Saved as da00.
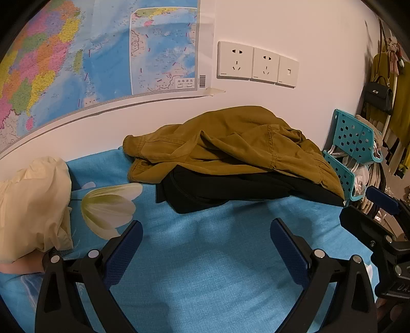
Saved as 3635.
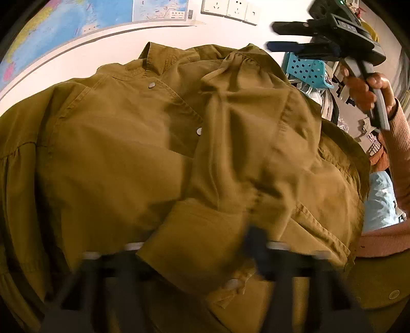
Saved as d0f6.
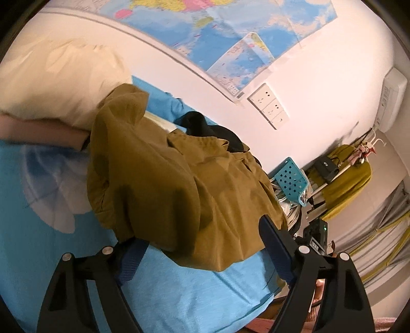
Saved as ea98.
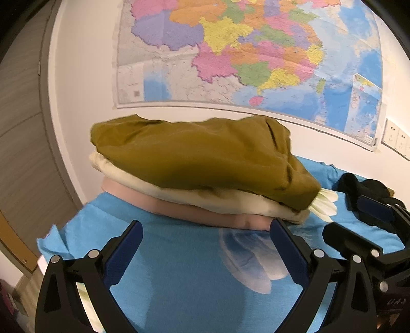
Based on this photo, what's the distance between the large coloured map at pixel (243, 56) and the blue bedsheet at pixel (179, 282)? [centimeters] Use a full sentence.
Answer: The direct distance between the large coloured map at pixel (243, 56) and the blue bedsheet at pixel (179, 282) works out to 49.6 cm.
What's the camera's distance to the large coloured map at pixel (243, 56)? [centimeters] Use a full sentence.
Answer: In camera coordinates, the large coloured map at pixel (243, 56) has a depth of 31.3 cm.
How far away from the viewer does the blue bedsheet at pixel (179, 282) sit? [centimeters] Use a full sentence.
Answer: The estimated depth of the blue bedsheet at pixel (179, 282) from the camera is 18.2 cm.
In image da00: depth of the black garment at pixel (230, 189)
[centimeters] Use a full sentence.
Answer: As far as I can tell, the black garment at pixel (230, 189) is 25.6 cm from the camera.
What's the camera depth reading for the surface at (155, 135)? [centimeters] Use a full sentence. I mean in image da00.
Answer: The camera is separated from the surface at (155, 135) by 30.2 cm.
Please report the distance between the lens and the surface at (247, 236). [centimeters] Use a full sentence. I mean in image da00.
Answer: The surface at (247, 236) lies at roughly 22.2 cm from the camera.
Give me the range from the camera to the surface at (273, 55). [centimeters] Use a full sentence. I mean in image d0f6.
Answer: The surface at (273, 55) lies at roughly 33.6 cm from the camera.
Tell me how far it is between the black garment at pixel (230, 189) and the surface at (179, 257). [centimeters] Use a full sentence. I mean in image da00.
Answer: Measured in 3D, the distance from the black garment at pixel (230, 189) to the surface at (179, 257) is 13.3 cm.
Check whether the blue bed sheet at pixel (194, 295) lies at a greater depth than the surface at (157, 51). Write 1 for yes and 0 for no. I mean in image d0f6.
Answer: 0
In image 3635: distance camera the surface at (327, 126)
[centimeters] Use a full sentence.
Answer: Relative to the camera, the surface at (327, 126) sits at a depth of 19.7 cm.
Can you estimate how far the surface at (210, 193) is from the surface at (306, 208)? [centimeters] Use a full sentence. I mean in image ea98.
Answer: A straight line from the surface at (306, 208) to the surface at (210, 193) would be 17.0 cm long.
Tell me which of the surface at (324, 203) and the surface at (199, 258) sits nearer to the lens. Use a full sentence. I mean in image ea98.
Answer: Of the surface at (324, 203) and the surface at (199, 258), the lower depth value goes to the surface at (199, 258).
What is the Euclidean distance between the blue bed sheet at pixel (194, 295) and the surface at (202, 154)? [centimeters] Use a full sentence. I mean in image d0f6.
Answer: The distance from the blue bed sheet at pixel (194, 295) to the surface at (202, 154) is 25.2 cm.
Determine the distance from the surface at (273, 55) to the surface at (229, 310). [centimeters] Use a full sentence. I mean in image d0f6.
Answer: Going straight from the surface at (273, 55) to the surface at (229, 310) covers 63.5 cm.
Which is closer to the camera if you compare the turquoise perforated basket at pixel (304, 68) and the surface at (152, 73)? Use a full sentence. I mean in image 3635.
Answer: Of the turquoise perforated basket at pixel (304, 68) and the surface at (152, 73), nearest the camera position is the surface at (152, 73).
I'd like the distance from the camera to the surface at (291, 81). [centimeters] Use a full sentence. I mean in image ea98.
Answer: The image puts the surface at (291, 81) at a depth of 30.7 cm.
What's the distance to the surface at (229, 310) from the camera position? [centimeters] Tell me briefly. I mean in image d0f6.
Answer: The scene depth at the surface at (229, 310) is 19.2 cm.
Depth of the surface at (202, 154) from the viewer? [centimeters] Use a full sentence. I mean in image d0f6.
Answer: The distance from the camera to the surface at (202, 154) is 31.1 cm.
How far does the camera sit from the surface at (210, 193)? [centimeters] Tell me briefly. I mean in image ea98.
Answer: The surface at (210, 193) sits 22.9 cm from the camera.
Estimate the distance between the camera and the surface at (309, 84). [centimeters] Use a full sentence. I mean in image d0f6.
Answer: Measured from the camera, the surface at (309, 84) is 45.0 cm away.
